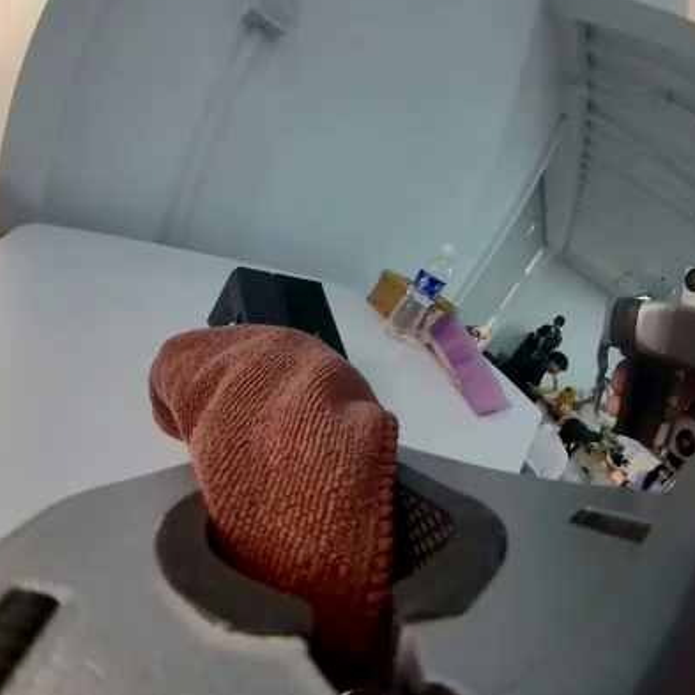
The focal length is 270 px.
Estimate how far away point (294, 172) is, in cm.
60.2
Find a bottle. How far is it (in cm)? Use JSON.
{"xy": [405, 319], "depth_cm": 55.4}
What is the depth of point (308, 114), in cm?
52.6
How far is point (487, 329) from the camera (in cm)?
414.5
